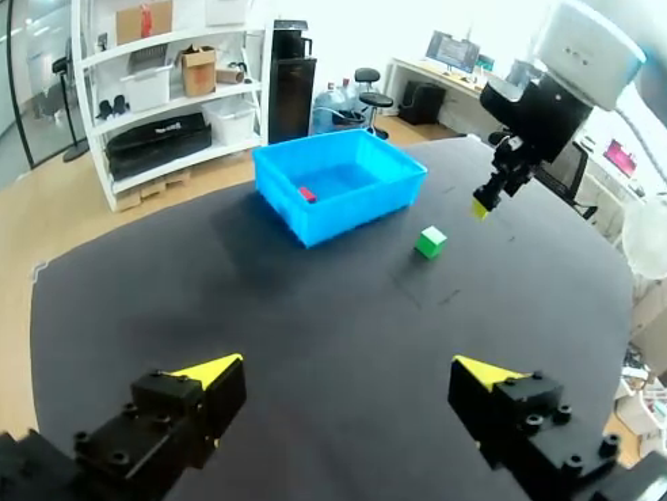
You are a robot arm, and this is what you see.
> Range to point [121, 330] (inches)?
Approximately 10.0 inches
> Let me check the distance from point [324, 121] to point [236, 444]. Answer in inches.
Approximately 88.3 inches
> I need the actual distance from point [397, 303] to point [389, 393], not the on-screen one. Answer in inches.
Approximately 4.4 inches
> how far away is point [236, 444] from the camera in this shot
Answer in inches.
Approximately 7.9 inches
